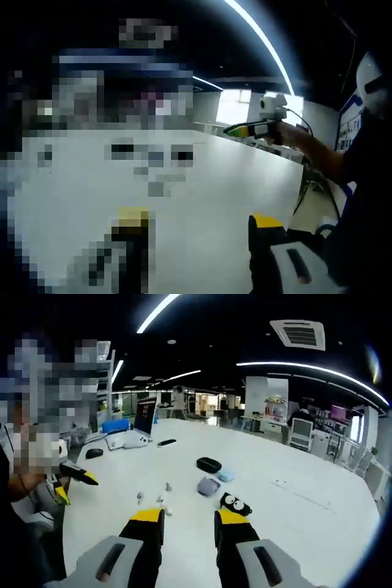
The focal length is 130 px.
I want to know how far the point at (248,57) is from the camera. 2.617 m
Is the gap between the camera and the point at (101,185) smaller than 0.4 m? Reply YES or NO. YES
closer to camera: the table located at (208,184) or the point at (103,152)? the table located at (208,184)
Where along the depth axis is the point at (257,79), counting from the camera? 3.640 m
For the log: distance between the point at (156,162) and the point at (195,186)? 0.143 m
